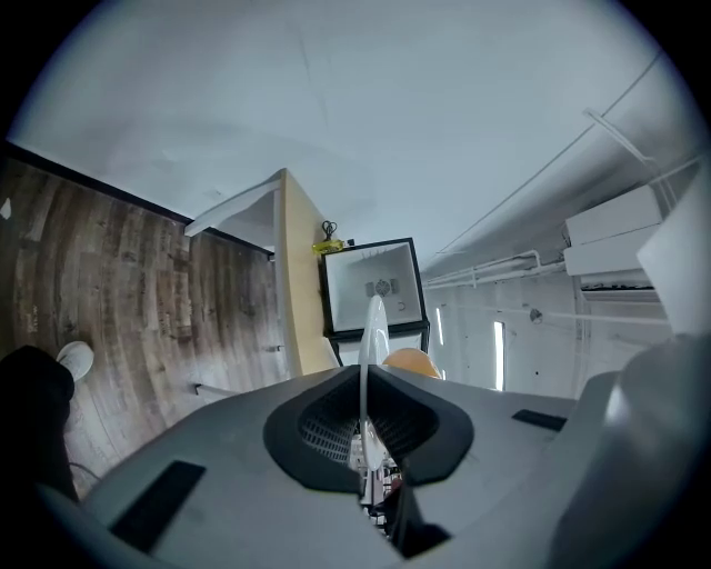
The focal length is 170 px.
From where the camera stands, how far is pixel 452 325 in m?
4.457

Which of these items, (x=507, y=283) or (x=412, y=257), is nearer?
(x=412, y=257)

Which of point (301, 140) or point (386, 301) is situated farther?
point (386, 301)

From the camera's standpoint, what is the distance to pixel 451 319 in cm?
447.6

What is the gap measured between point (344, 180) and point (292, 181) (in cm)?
23.9

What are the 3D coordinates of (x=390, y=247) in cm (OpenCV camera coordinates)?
(15.7, -17.4, 78.2)

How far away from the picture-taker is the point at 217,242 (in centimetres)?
92.4

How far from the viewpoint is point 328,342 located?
0.776 m

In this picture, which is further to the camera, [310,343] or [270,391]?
[310,343]

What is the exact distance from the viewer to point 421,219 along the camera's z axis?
1238 millimetres

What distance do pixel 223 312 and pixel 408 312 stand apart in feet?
3.827

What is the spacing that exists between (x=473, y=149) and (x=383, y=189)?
18.46 inches

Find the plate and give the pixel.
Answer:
(370, 345)

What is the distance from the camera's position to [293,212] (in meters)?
0.599

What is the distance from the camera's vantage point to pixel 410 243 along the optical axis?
2.466 ft

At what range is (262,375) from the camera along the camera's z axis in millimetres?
1164

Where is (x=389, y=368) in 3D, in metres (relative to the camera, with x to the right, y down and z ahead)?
(0.020, 0.054, 0.098)

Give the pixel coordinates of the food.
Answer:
[413,361]

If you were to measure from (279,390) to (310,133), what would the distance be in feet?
2.168
